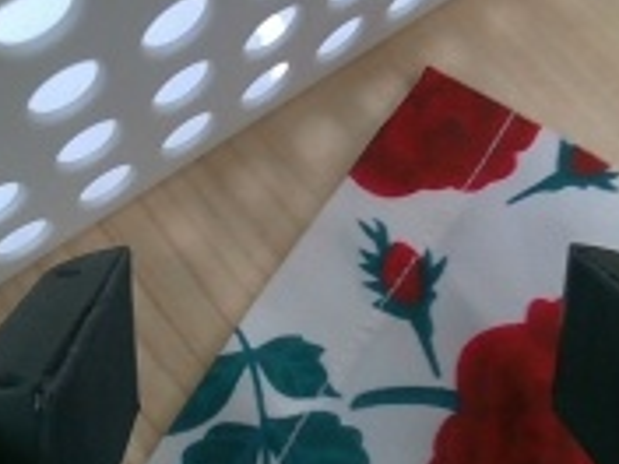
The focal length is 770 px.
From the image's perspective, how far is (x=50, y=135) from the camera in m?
0.08

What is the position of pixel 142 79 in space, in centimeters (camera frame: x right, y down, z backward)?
(-1.9, -1.7, -8.7)

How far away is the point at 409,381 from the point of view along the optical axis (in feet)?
0.39

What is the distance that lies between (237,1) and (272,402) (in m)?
0.06

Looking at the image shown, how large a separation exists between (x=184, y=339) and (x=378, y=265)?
0.109 feet

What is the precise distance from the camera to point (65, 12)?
2.65 inches

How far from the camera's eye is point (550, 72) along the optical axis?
0.14 meters

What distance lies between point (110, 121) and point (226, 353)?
44mm

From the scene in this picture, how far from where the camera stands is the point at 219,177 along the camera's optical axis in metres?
0.13

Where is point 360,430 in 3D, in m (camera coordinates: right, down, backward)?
(0.008, 0.030, -0.116)

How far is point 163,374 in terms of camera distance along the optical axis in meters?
0.12

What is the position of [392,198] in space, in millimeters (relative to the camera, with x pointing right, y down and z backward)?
(14, -6, -129)

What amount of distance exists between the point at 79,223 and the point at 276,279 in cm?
3.2

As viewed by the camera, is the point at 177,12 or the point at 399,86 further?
the point at 399,86

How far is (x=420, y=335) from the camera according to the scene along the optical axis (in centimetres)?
12.2

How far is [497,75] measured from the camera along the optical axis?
0.14m

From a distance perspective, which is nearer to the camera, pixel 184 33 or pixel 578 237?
pixel 184 33

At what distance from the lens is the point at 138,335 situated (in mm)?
119

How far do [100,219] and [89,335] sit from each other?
0.05m

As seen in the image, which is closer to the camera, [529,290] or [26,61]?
[26,61]

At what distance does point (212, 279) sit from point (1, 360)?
2.19 inches
